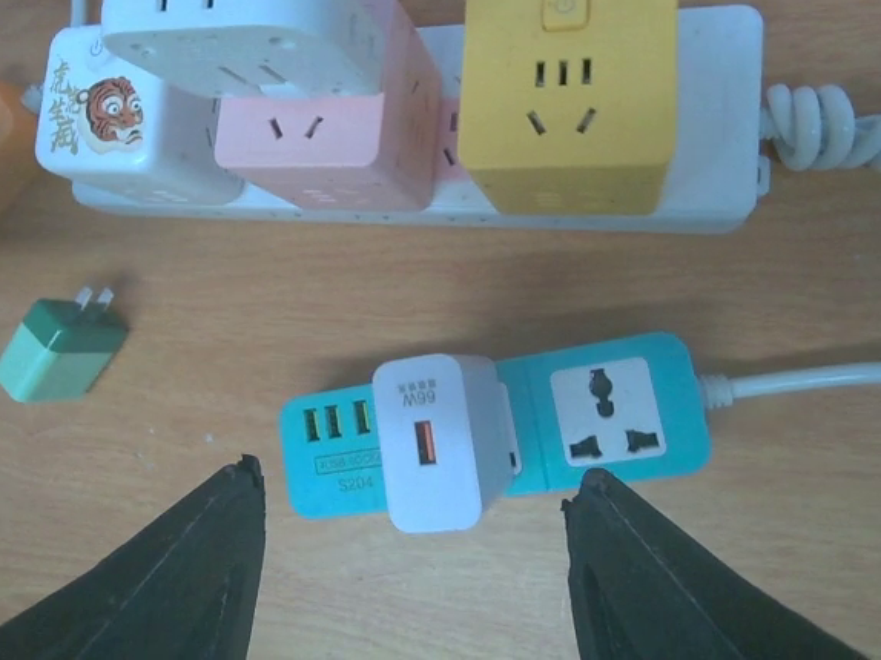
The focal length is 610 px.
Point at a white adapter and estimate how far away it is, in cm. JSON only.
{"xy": [252, 23], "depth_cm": 13.4}
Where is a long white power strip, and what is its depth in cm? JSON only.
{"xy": [719, 169], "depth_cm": 20.6}
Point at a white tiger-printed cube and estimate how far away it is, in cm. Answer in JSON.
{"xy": [126, 134], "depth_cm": 21.1}
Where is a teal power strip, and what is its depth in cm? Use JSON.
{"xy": [330, 445], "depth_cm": 23.7}
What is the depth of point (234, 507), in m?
0.080
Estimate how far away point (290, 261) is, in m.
0.286
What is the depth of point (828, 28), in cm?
22.9
